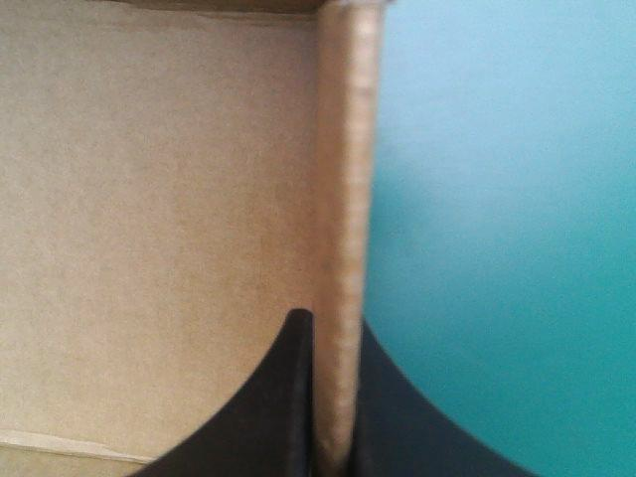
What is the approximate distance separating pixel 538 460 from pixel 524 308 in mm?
74

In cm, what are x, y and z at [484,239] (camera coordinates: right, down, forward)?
(6.9, 1.0, 20.2)

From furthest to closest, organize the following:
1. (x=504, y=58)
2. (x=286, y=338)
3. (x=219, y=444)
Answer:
(x=504, y=58)
(x=286, y=338)
(x=219, y=444)

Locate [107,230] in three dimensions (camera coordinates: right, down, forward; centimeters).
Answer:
(-6.8, 0.5, 16.0)

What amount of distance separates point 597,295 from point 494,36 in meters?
0.114

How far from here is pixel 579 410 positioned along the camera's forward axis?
0.218 m

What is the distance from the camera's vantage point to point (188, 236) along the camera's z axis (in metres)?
0.159

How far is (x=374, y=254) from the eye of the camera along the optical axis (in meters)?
0.201

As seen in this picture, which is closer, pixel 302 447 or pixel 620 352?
pixel 302 447

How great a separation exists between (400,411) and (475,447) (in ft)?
0.042

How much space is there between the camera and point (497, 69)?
18.3 cm

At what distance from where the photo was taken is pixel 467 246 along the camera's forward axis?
203 millimetres

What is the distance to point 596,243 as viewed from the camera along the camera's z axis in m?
0.199

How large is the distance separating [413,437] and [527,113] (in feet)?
0.497

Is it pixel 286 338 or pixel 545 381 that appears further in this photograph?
pixel 545 381

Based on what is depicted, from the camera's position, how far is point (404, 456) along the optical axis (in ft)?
0.207

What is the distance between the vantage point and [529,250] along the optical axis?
0.200m

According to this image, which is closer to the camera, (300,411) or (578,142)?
(300,411)

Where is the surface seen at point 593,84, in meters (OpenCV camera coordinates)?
(0.103, -0.048, 0.184)

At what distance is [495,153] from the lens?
0.624 ft

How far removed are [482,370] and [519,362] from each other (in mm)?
16

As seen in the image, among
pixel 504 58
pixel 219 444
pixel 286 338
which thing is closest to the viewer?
pixel 219 444

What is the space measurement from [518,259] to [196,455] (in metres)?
0.170
